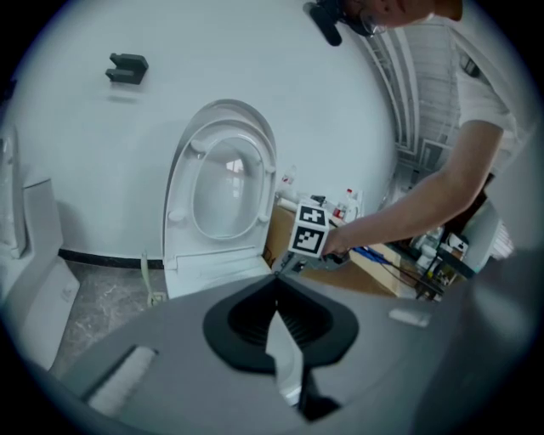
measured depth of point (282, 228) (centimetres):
53.7
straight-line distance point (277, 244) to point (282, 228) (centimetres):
7.2
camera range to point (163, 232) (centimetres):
28.9
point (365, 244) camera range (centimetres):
22.9
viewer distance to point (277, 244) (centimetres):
54.7
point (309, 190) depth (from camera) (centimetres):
109.6
